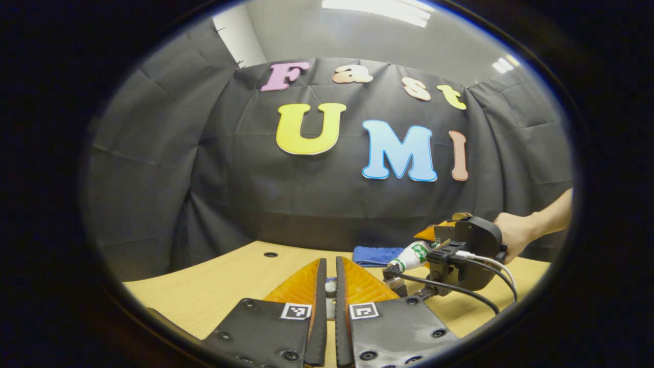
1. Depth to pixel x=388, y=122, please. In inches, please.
Roughly 29.8 inches
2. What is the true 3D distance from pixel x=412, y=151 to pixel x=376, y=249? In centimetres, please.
Roughly 56.5 centimetres
